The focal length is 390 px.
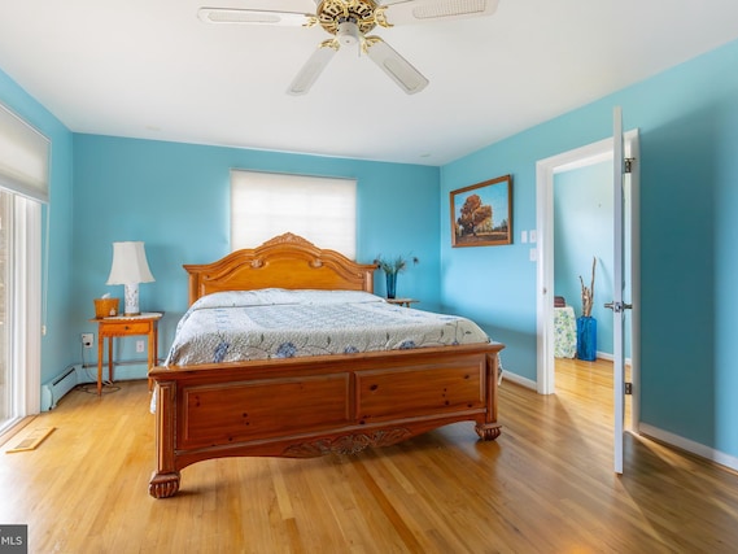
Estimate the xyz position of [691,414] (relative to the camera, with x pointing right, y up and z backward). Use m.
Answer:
(1.94, -0.83, -2.42)

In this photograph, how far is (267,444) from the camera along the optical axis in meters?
1.99

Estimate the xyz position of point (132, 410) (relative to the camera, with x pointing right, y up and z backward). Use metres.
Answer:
(-1.83, -1.03, -2.91)

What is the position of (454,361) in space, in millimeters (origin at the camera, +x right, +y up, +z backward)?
(522, -520, -2414)

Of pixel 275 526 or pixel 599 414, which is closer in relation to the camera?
pixel 275 526

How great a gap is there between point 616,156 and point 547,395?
214cm

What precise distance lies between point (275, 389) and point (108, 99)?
2.54 metres

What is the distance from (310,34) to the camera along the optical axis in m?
2.10

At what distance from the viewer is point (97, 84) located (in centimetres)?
259

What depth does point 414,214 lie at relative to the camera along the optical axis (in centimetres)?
476

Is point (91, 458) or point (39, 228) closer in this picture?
point (91, 458)

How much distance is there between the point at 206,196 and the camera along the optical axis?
3918mm

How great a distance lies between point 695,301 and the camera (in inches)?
94.8

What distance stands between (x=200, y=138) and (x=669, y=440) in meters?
4.43

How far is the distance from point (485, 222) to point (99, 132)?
3.88 metres

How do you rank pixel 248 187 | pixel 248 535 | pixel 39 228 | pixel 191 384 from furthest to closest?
pixel 248 187 → pixel 39 228 → pixel 191 384 → pixel 248 535

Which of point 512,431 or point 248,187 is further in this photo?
point 248,187

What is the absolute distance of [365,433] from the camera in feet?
7.14

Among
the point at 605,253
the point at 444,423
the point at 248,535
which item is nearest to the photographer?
the point at 248,535

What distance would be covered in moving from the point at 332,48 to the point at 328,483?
7.05 ft

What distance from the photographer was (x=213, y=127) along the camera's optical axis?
3439 mm

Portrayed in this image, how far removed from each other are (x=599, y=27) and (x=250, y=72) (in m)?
2.01

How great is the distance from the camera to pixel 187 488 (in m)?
1.90
